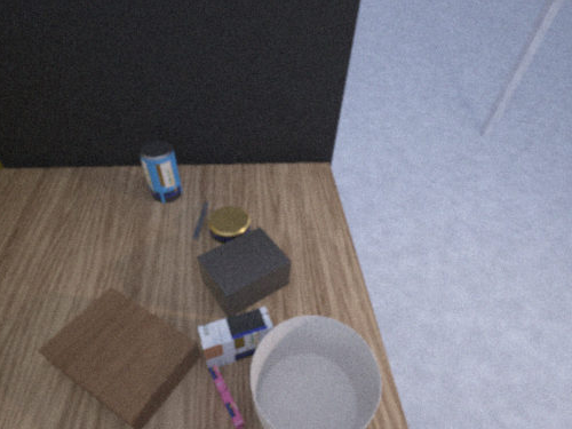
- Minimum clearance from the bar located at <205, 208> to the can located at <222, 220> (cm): 1.7cm
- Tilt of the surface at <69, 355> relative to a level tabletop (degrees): 0°
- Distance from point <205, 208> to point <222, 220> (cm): 8.0cm
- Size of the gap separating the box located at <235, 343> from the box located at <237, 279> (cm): 3.9cm
